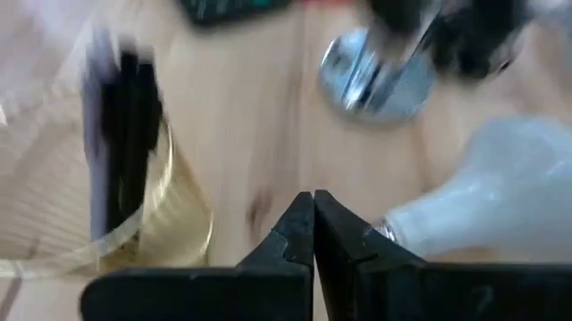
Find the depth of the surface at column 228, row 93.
250 mm.
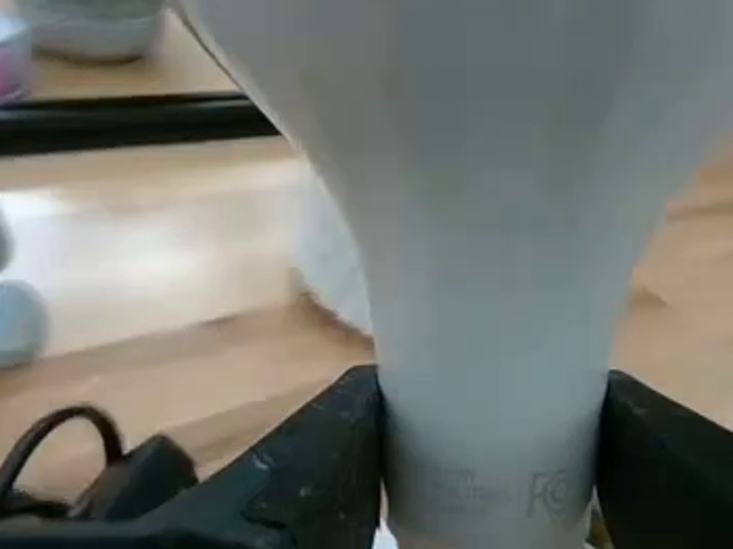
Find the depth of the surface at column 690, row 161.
73 mm.
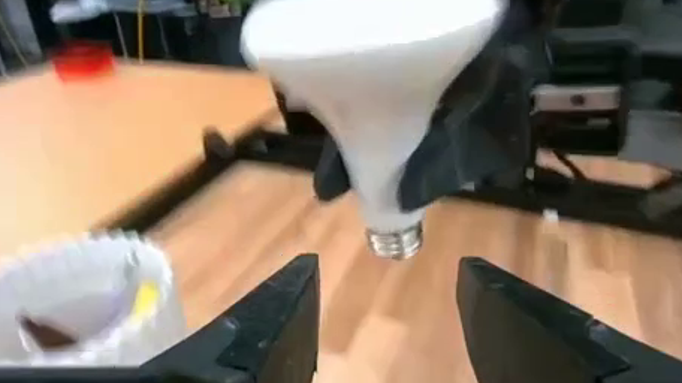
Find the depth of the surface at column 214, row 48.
2138 mm.
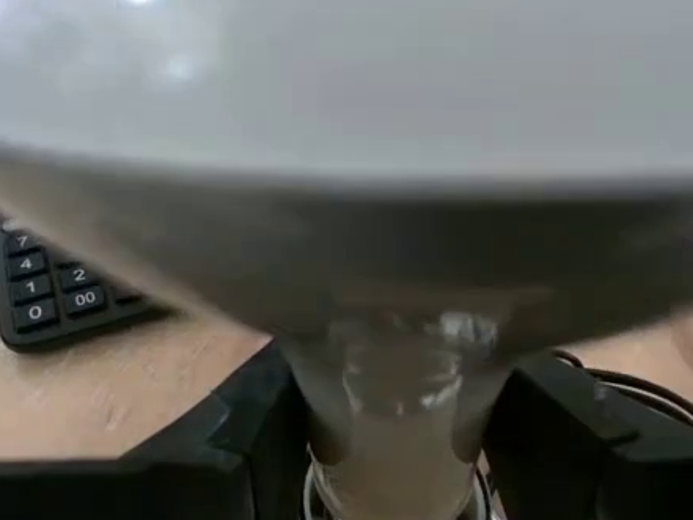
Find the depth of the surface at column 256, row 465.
62 mm.
